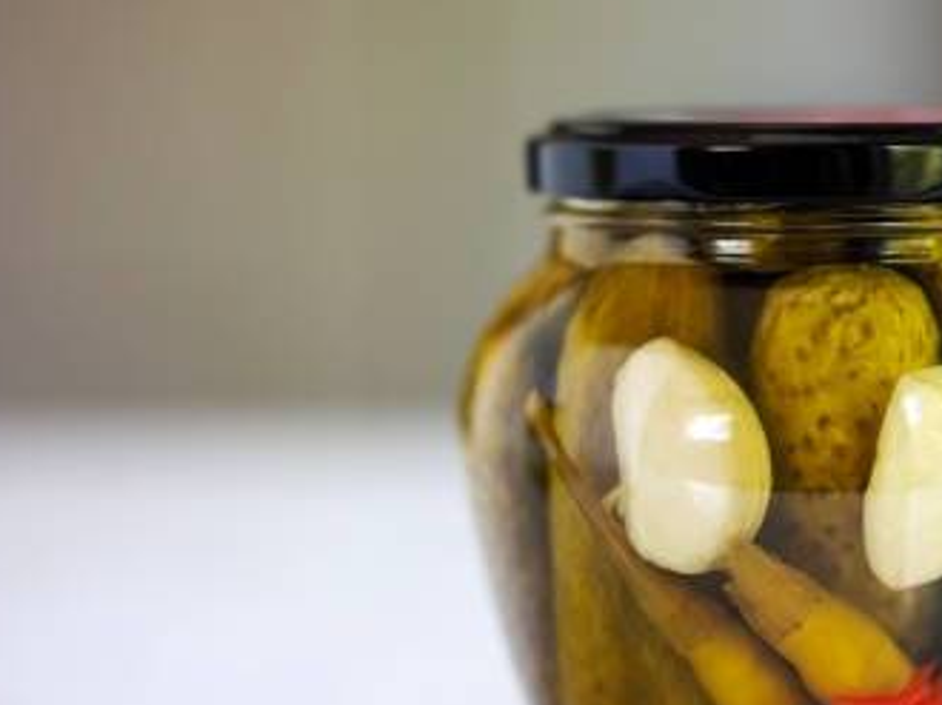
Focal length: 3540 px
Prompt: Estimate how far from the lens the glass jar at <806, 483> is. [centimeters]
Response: 49.9 cm

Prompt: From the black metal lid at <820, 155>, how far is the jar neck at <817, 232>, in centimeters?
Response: 1.2 cm

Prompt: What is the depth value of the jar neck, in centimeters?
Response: 51.0 cm

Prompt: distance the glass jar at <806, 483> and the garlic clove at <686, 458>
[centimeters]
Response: 1.8 cm

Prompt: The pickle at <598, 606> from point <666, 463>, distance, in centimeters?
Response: 2.7 cm

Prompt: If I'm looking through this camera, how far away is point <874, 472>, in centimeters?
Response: 49.9 cm

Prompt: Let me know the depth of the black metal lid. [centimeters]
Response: 50.6 cm

